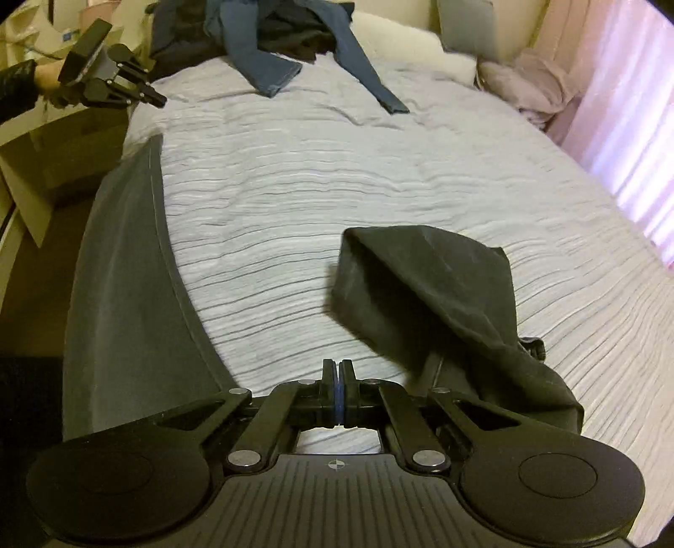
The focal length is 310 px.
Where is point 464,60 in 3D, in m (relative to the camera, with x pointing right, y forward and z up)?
(0.618, 1.112, 1.111)

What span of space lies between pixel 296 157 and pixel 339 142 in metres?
0.098

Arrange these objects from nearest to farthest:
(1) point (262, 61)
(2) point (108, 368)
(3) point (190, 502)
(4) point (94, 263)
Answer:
1. (3) point (190, 502)
2. (2) point (108, 368)
3. (4) point (94, 263)
4. (1) point (262, 61)

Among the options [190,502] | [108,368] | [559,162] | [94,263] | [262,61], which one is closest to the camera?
[190,502]

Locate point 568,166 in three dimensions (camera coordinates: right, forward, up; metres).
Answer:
(0.797, 0.799, 0.432)

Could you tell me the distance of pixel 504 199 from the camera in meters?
0.494

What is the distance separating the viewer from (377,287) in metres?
0.236

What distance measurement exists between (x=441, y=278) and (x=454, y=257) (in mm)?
29

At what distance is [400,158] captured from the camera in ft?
1.634

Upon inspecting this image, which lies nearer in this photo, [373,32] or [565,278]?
[565,278]

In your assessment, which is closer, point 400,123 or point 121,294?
point 121,294

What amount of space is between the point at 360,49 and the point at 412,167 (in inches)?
23.36

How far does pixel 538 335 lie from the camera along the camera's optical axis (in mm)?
309

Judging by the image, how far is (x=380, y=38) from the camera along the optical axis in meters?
0.948

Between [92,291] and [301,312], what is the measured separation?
7.71 inches

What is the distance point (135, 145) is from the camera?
1.274ft

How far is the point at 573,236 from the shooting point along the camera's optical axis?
0.486 metres

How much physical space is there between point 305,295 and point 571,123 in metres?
1.855

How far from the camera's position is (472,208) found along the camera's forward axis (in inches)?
17.52

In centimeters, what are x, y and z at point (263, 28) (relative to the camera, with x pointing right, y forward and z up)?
(-18.5, 58.4, 68.0)

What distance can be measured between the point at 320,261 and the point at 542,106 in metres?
1.671

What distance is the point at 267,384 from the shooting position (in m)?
0.212

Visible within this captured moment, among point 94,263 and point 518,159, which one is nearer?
point 94,263
